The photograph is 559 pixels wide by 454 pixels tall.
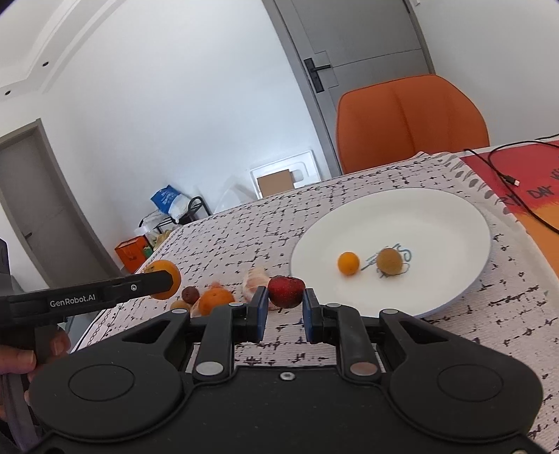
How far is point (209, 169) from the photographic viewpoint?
75.93 inches

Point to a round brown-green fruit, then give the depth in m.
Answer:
[389, 261], 0.232 m

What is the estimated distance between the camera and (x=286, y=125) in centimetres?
166.1

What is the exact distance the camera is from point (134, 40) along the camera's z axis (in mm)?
1444

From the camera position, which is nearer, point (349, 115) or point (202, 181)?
point (349, 115)

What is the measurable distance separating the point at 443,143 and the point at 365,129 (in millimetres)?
253

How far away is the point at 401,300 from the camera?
0.684 ft

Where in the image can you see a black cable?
(510,180)

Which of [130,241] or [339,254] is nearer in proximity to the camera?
[339,254]

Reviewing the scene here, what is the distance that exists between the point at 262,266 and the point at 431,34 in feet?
5.33

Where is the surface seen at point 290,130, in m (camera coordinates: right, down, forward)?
(0.073, -0.644, 1.672)

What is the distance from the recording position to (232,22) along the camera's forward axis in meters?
1.33

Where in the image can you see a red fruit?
(285,292)

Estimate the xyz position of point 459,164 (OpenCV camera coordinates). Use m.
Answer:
(0.302, -0.106, 0.358)

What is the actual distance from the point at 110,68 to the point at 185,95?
85.5 cm

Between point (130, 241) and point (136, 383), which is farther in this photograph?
point (130, 241)

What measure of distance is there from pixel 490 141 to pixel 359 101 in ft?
2.65

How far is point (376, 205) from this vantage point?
0.32 m

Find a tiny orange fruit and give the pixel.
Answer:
[348,263]

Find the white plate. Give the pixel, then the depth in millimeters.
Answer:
(438, 209), 262 millimeters

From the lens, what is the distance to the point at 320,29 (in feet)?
4.18

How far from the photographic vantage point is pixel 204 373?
0.178 ft
